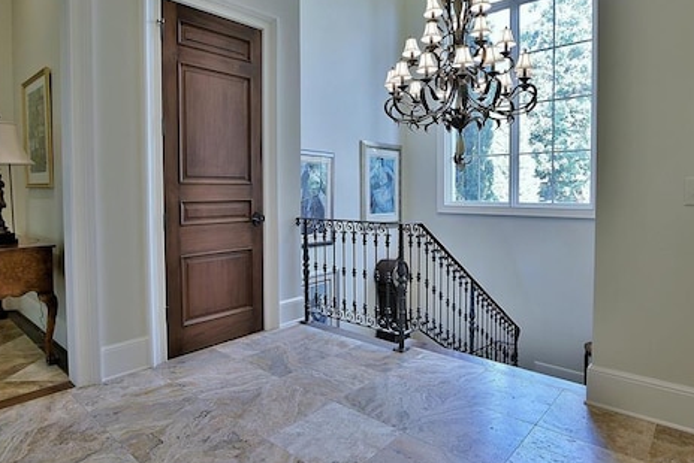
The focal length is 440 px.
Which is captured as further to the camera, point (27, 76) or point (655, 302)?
point (27, 76)

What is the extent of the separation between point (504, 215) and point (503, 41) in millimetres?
3040

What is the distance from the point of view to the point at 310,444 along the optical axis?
2048mm

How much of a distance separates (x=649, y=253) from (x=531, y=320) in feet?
12.8

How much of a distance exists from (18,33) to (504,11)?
564 cm

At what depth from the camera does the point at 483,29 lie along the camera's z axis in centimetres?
326

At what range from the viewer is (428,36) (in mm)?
3461

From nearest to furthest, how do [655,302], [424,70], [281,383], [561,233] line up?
[655,302]
[281,383]
[424,70]
[561,233]

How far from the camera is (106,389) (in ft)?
8.63

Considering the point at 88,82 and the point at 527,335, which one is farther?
the point at 527,335

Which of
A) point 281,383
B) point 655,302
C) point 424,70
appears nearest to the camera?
point 655,302

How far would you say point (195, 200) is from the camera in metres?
3.11

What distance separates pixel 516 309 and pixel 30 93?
5.76 m

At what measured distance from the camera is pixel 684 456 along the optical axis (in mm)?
1894

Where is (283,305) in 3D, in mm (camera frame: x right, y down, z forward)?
(-523, 606, 3734)

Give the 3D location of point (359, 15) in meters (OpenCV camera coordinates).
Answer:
(0.18, -2.97, 5.86)

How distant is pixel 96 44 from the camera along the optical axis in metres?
2.55

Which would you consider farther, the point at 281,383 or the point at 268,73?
the point at 268,73

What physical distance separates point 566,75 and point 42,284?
588 centimetres

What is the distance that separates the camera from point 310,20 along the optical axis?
5212 millimetres

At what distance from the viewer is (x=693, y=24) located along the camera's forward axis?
75.9 inches

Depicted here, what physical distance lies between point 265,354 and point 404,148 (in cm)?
457

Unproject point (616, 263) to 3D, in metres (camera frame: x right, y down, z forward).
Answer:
(1.40, 0.16, 2.25)
